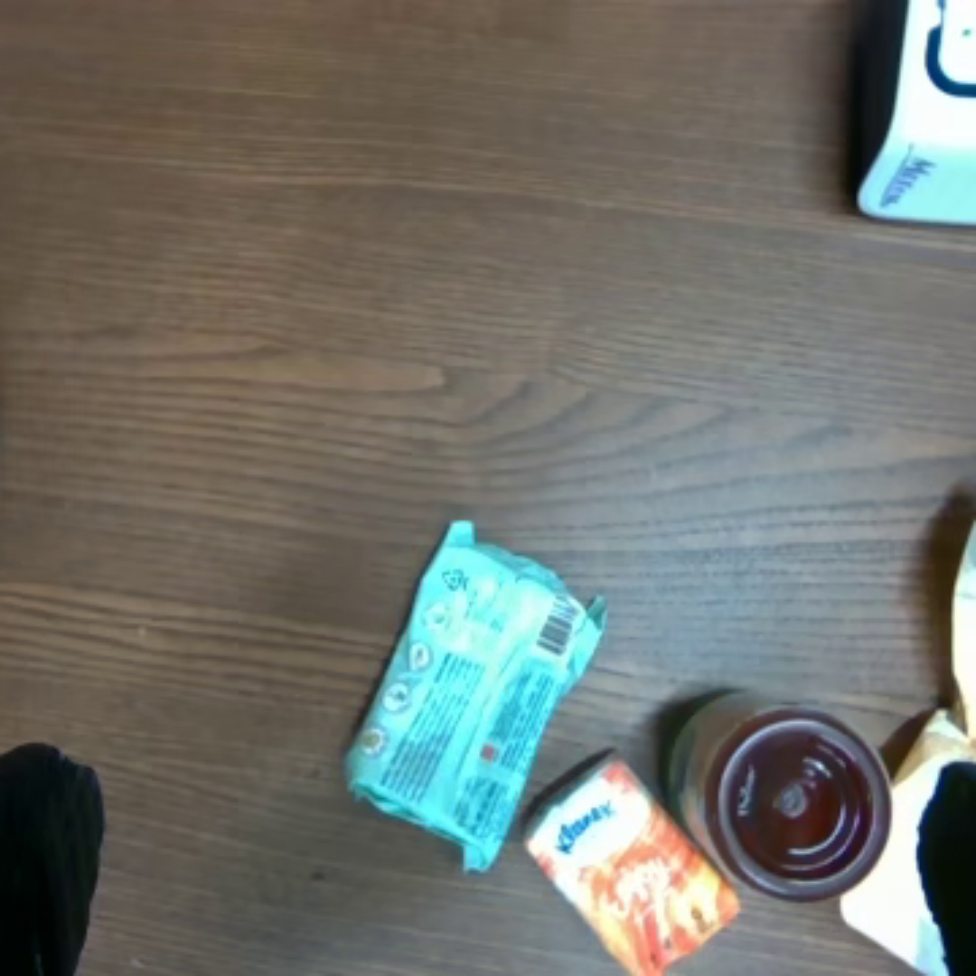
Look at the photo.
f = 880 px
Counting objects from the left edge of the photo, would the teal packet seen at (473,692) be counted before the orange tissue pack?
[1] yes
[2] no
[1] yes
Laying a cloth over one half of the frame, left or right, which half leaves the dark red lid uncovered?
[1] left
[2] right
[1] left
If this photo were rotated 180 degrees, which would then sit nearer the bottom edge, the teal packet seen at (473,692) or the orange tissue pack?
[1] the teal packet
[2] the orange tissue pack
[1] the teal packet
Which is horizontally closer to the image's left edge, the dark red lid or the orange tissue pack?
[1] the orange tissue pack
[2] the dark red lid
[1] the orange tissue pack
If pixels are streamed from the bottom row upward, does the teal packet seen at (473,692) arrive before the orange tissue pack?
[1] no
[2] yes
[1] no
